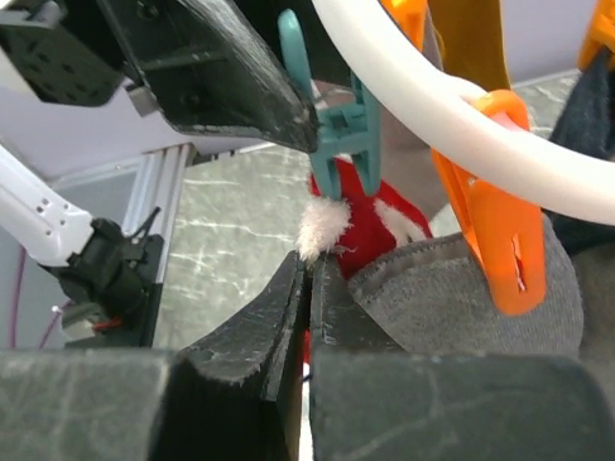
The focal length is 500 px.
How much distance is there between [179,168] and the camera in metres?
0.832

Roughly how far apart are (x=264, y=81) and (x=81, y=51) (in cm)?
19.7

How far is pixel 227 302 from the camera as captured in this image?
2.130ft

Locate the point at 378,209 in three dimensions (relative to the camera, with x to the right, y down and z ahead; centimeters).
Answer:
(2.0, -0.6, 14.3)

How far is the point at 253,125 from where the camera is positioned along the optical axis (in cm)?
13.8

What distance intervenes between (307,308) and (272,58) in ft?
0.192

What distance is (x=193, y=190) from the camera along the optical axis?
79.6 cm

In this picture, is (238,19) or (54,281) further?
(54,281)

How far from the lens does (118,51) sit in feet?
0.881

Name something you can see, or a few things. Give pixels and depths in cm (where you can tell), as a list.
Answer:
- wedge-shaped orange clip [498, 234]
- flat mustard sock [472, 13]
- red sock [361, 230]: 14.1 cm

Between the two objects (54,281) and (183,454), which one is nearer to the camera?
(183,454)

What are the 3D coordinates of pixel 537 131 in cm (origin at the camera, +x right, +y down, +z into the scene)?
(31.5, -13.5, 65.7)

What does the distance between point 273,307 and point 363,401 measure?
2.65 inches

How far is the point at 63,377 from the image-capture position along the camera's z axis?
34mm

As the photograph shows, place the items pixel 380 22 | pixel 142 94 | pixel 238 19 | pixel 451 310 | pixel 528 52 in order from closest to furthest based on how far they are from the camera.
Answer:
pixel 380 22 → pixel 238 19 → pixel 451 310 → pixel 142 94 → pixel 528 52

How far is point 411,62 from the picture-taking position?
0.284 feet

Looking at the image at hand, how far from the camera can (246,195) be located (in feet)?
2.475

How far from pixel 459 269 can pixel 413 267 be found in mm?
12
